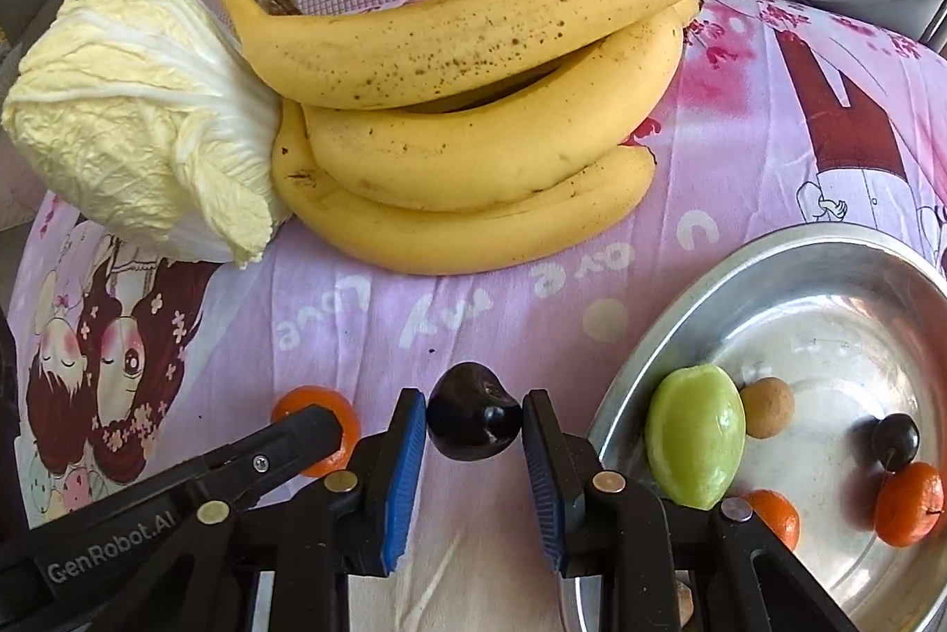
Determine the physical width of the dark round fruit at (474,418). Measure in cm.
Roughly 2.5 centimetres.
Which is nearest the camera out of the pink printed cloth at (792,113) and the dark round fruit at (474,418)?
The dark round fruit is closer to the camera.
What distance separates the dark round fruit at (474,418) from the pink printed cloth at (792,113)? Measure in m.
approx 0.231 metres
